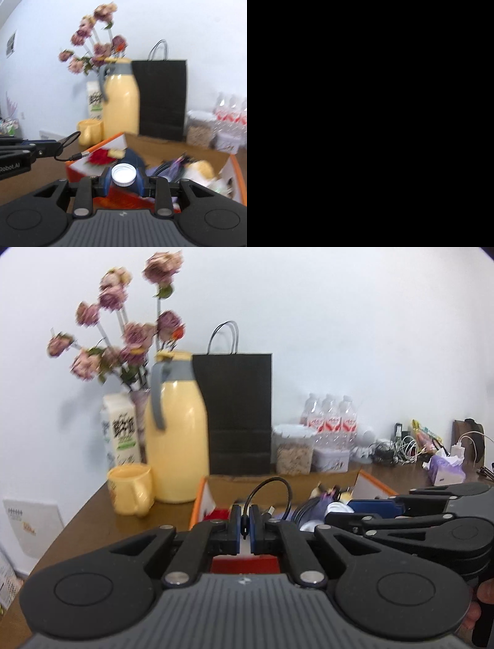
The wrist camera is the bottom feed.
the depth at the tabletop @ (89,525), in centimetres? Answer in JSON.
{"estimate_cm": 35.4}

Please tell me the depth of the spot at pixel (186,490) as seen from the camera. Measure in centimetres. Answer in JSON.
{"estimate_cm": 46.8}

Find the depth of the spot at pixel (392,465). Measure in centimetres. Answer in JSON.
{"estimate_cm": 69.9}

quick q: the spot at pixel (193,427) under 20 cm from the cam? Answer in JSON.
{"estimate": false}

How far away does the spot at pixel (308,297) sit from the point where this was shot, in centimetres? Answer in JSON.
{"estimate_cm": 62.0}

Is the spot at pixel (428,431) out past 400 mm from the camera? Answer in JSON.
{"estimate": true}

